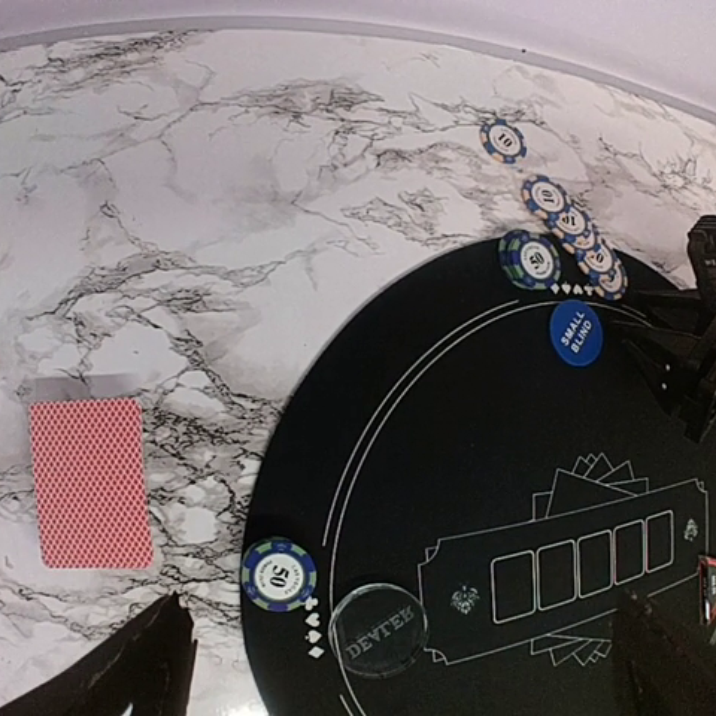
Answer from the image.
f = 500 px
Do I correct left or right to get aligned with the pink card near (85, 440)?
Left
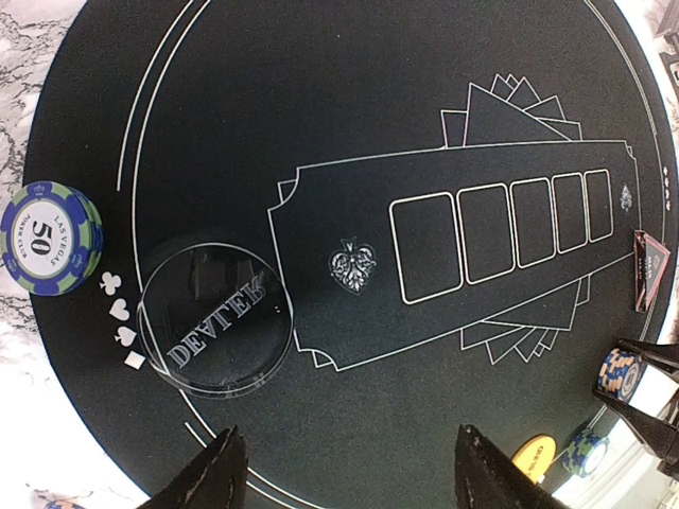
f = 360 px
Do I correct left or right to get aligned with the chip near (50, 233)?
Left
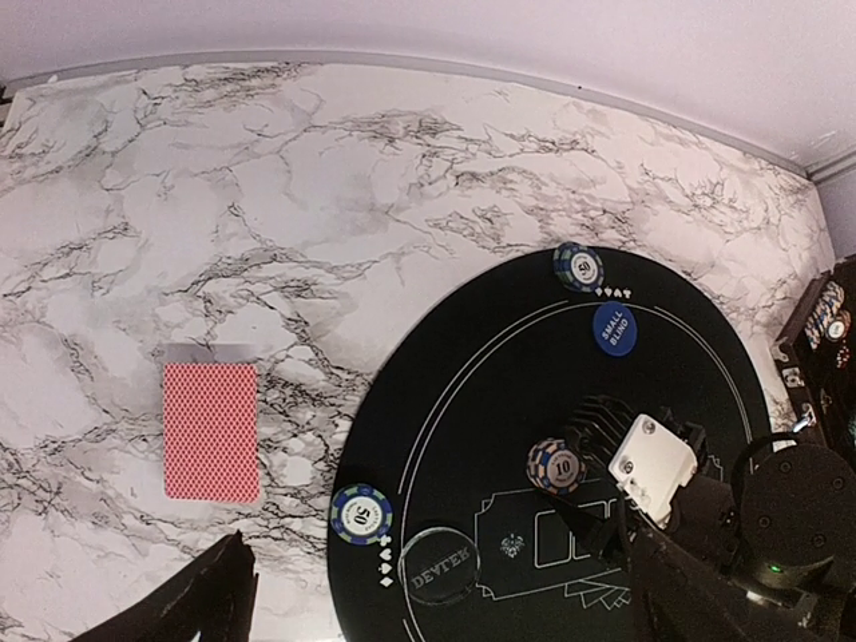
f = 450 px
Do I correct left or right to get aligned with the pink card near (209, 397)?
Left
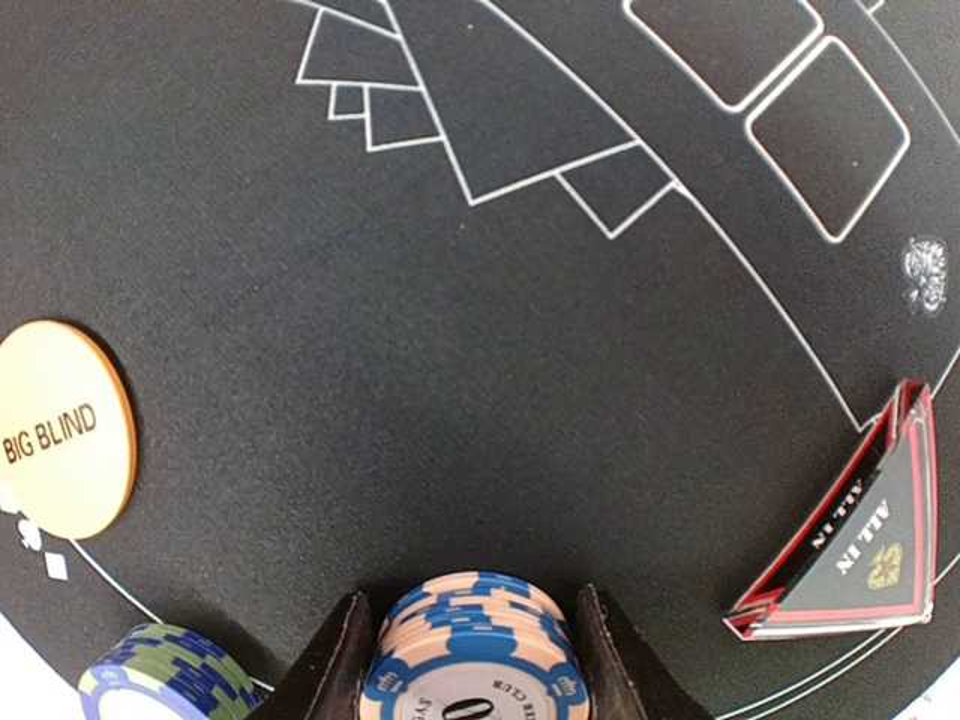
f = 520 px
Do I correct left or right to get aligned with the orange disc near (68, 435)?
Left
